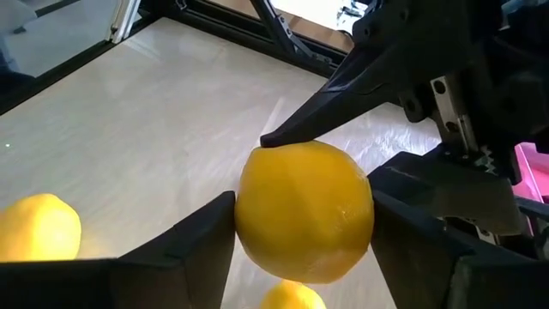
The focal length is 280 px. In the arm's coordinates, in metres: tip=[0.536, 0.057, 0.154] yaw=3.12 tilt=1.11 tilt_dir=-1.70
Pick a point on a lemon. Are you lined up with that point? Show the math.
Lemon: pixel (250, 219)
Spot straight below the gripper: (306, 202)
Error right in the image ≈ -0.022 m
Error up in the image ≈ -0.014 m
Image right, in the arm's axes = (cos(yaw), sin(yaw)) = (cos(3.12), sin(3.12)) = (-1.000, 0.022)
Image up, in the arm's axes = (-sin(yaw), cos(yaw)) = (-0.022, -1.000)
Move = error right * image right + error up * image up = -0.022 * (-1.000, 0.022) + (-0.014) * (-0.022, -1.000) = (0.022, 0.014) m
Goal = tip + move = (0.536, 0.057) + (0.022, 0.014) = (0.558, 0.071) m
Length of the move = sqrt(0.022^2 + 0.014^2) = 0.026 m
Lined up (within 0.02 m)? 0.026 >= 0.02, so no
